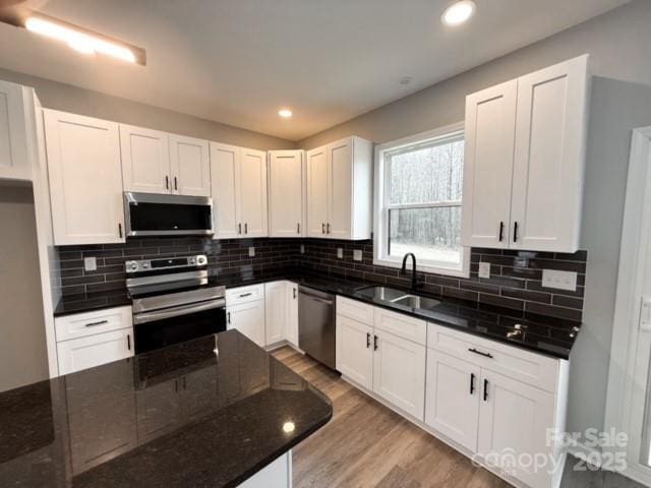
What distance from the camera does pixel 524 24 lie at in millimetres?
1694

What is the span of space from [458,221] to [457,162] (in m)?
0.51

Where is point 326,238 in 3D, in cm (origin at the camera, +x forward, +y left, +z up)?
(333, -1, 7)

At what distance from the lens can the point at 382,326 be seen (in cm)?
223

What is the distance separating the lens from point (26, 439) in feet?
2.62

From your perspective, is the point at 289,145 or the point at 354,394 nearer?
the point at 354,394

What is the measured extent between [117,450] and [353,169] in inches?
101

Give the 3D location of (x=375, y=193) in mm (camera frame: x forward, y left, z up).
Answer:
(2963, -544, 544)

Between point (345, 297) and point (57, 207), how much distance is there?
245cm

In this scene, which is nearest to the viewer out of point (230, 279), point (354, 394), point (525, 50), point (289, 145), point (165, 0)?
point (165, 0)

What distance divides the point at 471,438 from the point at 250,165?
3.17 m

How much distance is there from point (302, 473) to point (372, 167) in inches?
105

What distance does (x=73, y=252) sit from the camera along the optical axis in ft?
8.02

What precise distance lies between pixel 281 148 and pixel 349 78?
178 centimetres

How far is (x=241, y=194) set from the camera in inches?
124

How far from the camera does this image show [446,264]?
7.99 feet

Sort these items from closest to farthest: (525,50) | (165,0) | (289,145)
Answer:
(165,0) → (525,50) → (289,145)

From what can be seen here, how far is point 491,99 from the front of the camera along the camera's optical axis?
5.80ft

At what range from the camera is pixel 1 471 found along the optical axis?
69 cm

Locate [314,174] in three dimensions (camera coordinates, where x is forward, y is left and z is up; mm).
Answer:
(3186, 124, 809)

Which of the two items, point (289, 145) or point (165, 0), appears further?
point (289, 145)

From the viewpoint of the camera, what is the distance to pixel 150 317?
7.57ft

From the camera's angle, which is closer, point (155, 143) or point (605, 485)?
point (605, 485)
